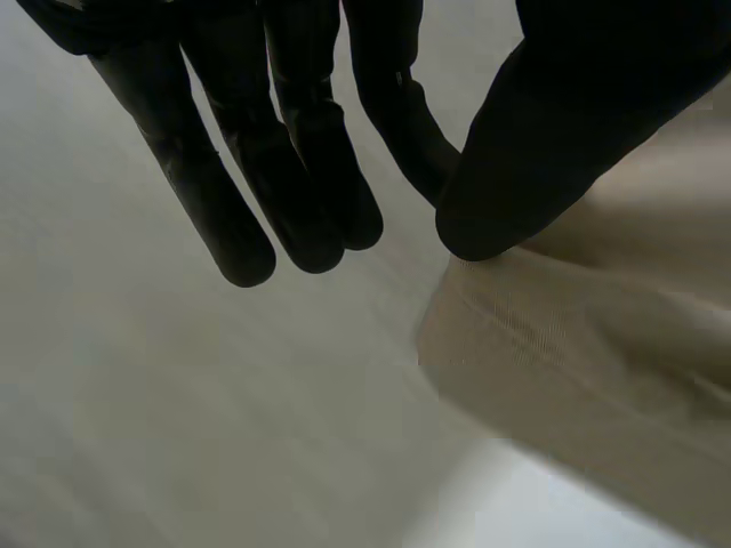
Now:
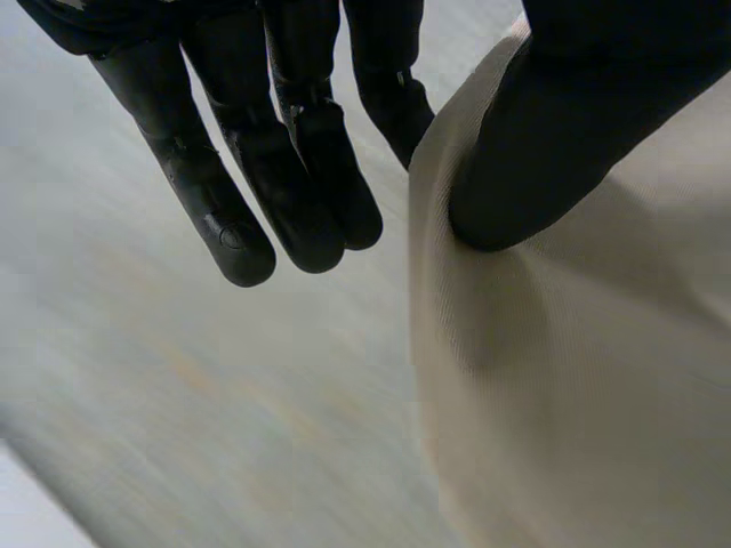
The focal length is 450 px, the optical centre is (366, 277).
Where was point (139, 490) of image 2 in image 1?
out of view
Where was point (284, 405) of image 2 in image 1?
[119, 314]
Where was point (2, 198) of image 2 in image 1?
out of view
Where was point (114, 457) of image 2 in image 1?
out of view
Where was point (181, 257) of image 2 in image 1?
[6, 145]
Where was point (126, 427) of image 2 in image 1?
out of view
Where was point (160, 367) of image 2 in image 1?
out of view
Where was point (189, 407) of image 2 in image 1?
[6, 308]
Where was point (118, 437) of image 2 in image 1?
out of view
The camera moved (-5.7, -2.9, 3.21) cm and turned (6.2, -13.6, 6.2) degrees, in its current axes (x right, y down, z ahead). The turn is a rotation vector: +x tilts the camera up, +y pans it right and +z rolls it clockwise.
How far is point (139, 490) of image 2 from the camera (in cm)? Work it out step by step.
In image 1: out of view, so can't triangulate
Depth ≈ 56.7 cm
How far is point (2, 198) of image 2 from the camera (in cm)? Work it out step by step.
In image 1: out of view, so can't triangulate
Depth ≈ 64.7 cm
